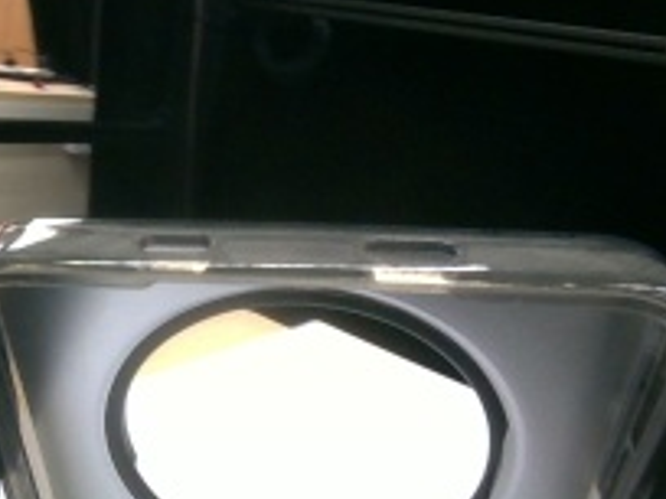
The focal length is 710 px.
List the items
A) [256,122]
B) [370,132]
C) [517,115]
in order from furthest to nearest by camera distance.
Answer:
[256,122], [370,132], [517,115]

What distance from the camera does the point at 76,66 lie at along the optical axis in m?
2.123

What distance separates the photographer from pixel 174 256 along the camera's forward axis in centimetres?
7.1

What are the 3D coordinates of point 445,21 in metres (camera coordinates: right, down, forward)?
(0.196, -0.413, 1.362)

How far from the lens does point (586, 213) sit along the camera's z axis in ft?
4.292

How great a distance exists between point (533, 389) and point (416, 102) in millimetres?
1419

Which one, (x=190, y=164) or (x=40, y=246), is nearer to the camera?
(x=40, y=246)

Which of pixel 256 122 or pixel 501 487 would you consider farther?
pixel 256 122

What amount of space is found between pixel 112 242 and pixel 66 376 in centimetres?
1.6

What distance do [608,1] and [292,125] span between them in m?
0.658

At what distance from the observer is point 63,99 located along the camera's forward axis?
1.749 metres

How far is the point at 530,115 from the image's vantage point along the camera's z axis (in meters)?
1.339

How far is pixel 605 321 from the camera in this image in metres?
0.073

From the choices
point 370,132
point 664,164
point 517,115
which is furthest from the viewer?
point 370,132

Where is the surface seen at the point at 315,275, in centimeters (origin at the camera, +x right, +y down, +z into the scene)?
(-0.2, 0.3, 7.0)

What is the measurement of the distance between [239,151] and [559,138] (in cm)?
71.6

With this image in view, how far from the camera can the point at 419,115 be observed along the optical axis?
145.5cm

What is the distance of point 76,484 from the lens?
0.081 m

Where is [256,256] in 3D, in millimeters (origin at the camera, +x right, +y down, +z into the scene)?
(-8, 1, 72)

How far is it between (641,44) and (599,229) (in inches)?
11.85

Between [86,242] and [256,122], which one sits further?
[256,122]

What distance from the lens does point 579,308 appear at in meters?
0.073

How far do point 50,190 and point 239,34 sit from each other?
0.668 metres
